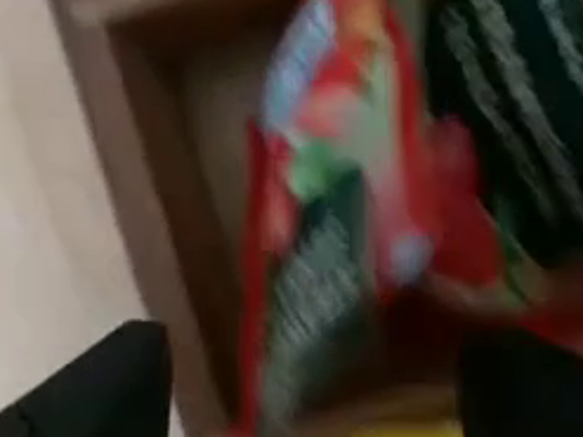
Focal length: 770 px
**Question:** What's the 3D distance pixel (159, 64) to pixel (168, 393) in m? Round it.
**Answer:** about 0.08 m

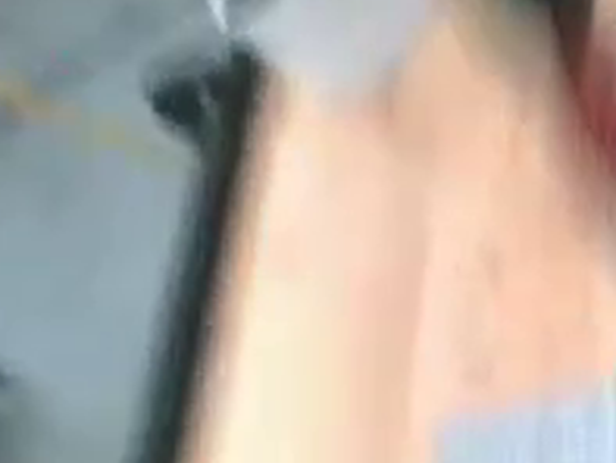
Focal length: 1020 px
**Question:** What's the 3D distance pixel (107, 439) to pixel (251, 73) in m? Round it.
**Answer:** about 1.91 m

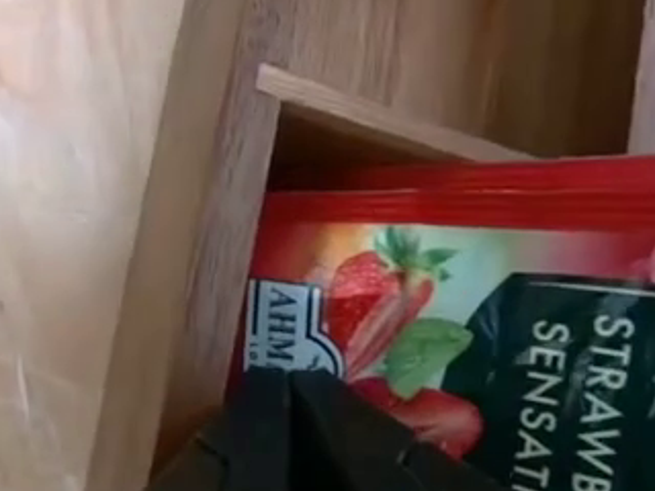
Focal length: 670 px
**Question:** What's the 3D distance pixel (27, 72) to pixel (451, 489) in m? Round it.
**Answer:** about 0.10 m

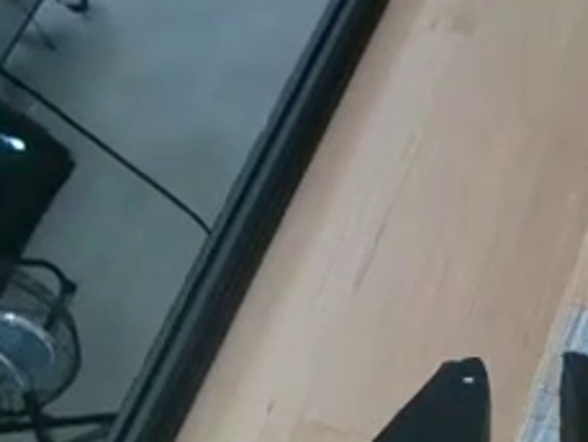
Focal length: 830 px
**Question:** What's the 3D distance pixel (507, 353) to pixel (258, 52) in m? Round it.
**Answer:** about 1.89 m

